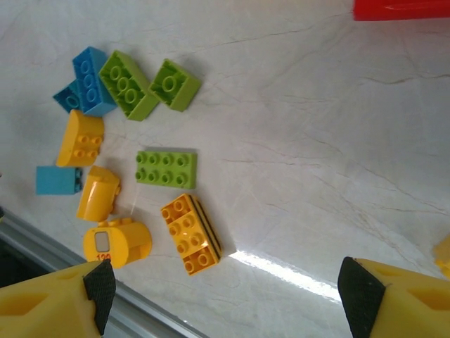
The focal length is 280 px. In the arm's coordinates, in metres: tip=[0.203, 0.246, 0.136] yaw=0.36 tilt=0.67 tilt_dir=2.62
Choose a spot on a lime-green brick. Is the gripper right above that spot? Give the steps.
Lime-green brick: pixel (122, 77)
Spot straight below the gripper: (301, 222)
Offset right in the picture ≈ -0.158 m
Offset up in the picture ≈ 0.130 m
Picture right, in the arm's axes = (cos(yaw), sin(yaw)) = (cos(0.36), sin(0.36)) = (0.936, 0.352)
Picture up, in the arm's axes = (-sin(yaw), cos(yaw)) = (-0.352, 0.936)
Move = offset right × picture right + offset up × picture up = -0.158 × (0.936, 0.352) + 0.130 × (-0.352, 0.936) = (-0.194, 0.066) m
New position = tip + move = (0.203, 0.246) + (-0.194, 0.066) = (0.009, 0.312) m
Length of the move = √((-0.194)² + 0.066²) = 0.205 m
Lined up (within 0.02 m)? 0.205 ≥ 0.02, so no
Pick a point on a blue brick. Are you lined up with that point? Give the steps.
Blue brick: pixel (97, 102)
Spot straight below the gripper: (301, 222)
Offset right in the picture ≈ -0.197 m
Offset up in the picture ≈ 0.113 m
Picture right, in the arm's axes = (cos(yaw), sin(yaw)) = (cos(0.36), sin(0.36)) = (0.936, 0.352)
Picture up, in the arm's axes = (-sin(yaw), cos(yaw)) = (-0.352, 0.936)
Move = offset right × picture right + offset up × picture up = -0.197 × (0.936, 0.352) + 0.113 × (-0.352, 0.936) = (-0.224, 0.036) m
New position = tip + move = (0.203, 0.246) + (-0.224, 0.036) = (-0.021, 0.282) m
Length of the move = √((-0.224)² + 0.036²) = 0.227 m
Lined up (within 0.02 m)? 0.227 ≥ 0.02, so no
